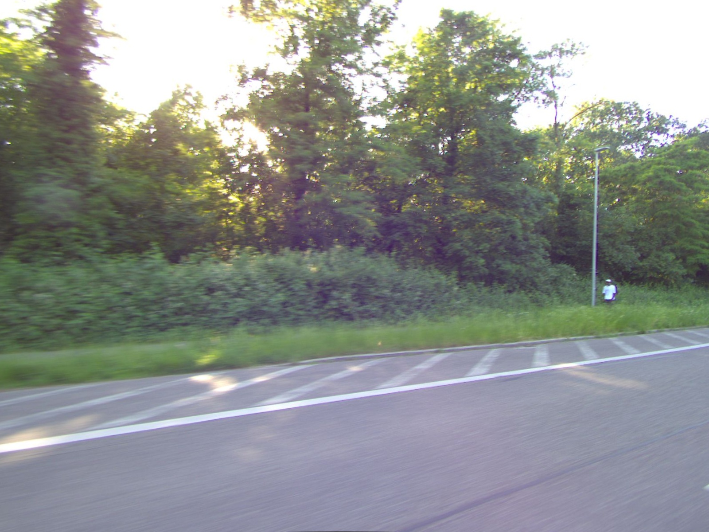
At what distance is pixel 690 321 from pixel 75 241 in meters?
23.0

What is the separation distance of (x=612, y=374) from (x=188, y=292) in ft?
34.4

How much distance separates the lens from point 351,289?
14.8 metres

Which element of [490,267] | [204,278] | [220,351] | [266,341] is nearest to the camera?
[220,351]

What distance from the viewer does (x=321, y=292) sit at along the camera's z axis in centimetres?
1482

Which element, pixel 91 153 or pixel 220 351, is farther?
pixel 91 153

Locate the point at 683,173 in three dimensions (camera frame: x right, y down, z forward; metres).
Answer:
(24.19, -6.55, 32.79)

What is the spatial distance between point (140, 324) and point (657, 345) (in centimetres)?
1349

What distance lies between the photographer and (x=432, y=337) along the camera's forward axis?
10.9m

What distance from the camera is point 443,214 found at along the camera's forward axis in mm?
21669

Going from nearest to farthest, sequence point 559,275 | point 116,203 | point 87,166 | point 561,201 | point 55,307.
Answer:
1. point 55,307
2. point 87,166
3. point 116,203
4. point 559,275
5. point 561,201

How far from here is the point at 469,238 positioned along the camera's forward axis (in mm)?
22125

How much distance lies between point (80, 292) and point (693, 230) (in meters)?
38.1

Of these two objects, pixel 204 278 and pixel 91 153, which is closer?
pixel 204 278

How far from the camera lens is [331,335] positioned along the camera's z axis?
32.2 feet

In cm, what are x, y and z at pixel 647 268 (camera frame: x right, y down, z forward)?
(2018, 17, 3058)

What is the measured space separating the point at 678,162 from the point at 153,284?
38006mm

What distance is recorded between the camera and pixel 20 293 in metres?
10.2

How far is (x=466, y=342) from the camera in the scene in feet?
37.2

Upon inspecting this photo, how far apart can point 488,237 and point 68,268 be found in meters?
19.1

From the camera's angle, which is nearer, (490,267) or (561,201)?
(490,267)

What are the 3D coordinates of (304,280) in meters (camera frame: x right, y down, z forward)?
(-1.70, 0.47, 14.67)

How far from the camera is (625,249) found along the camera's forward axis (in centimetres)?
3172
